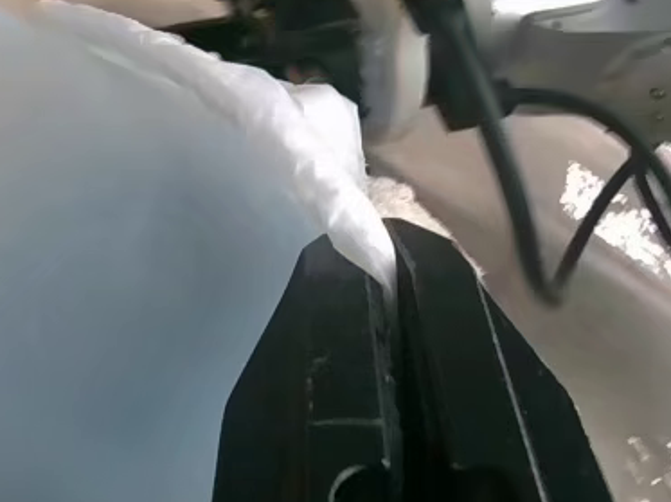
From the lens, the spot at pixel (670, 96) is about 24.1 centimetres away.
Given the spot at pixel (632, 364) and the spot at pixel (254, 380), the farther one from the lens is the spot at pixel (632, 364).
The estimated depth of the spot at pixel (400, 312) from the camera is 7.4 centimetres.
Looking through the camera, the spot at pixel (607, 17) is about 22.4 centimetres away.
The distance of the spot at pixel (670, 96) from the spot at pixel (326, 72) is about 11.9 centimetres.
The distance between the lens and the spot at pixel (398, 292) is 7.6 centimetres.
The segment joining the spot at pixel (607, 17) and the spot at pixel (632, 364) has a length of 13.6 centimetres.
